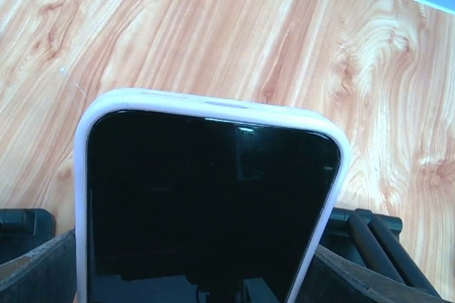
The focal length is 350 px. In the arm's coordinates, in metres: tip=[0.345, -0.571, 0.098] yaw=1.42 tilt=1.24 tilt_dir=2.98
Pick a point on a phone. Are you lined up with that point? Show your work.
Phone: pixel (205, 242)
Going straight down, the gripper lands at: (182, 237)
Gap right in the picture ~ 0.004 m
Gap up in the picture ~ -0.012 m
Picture right, in the arm's axes = (cos(yaw), sin(yaw)) = (cos(1.42), sin(1.42)) = (0.150, 0.989)
Picture up, in the arm's axes = (-sin(yaw), cos(yaw)) = (-0.989, 0.150)
Move = gap right * picture right + gap up * picture up = 0.004 * (0.150, 0.989) + (-0.012) * (-0.989, 0.150) = (0.012, 0.002) m
New position = tip + move = (0.345, -0.571) + (0.012, 0.002) = (0.357, -0.569) m
Length of the move = sqrt(0.012**2 + 0.002**2) = 0.012 m
Lined up (within 0.02 m)? 0.012 < 0.02, so yes
